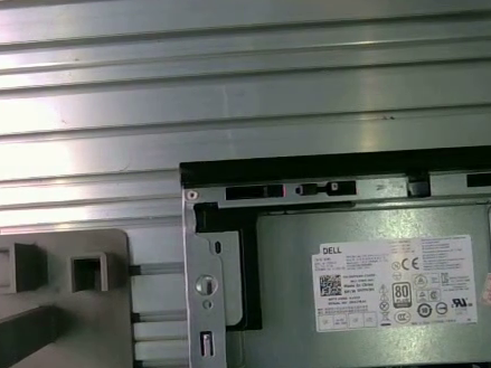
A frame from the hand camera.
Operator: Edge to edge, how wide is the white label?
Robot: 4.1 centimeters
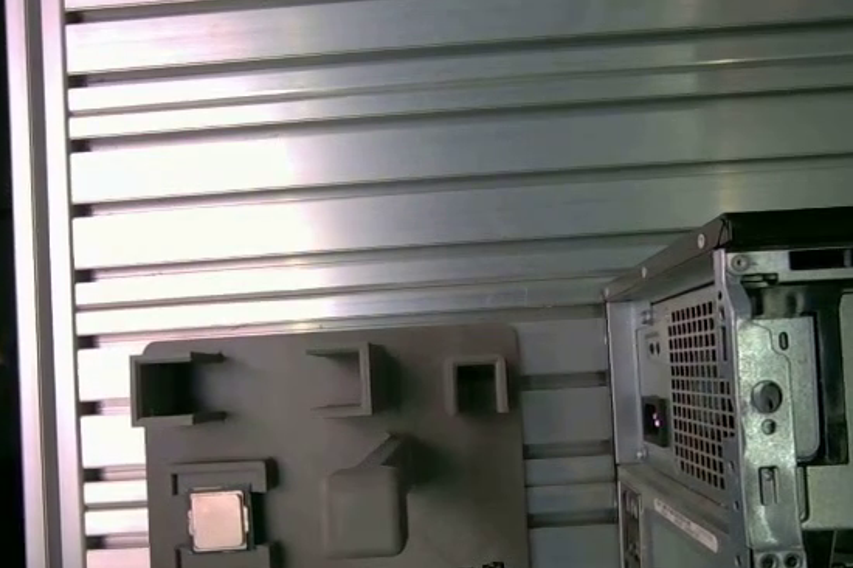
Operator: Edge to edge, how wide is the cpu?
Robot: 3.5 centimeters
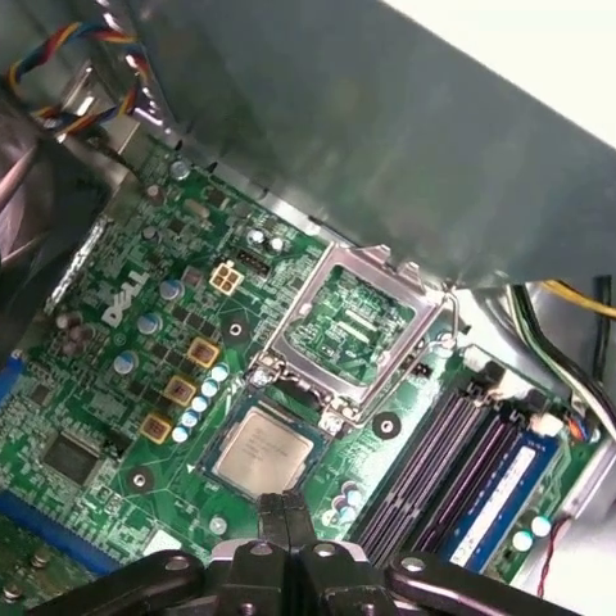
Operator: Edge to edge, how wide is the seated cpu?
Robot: 3.8 centimeters
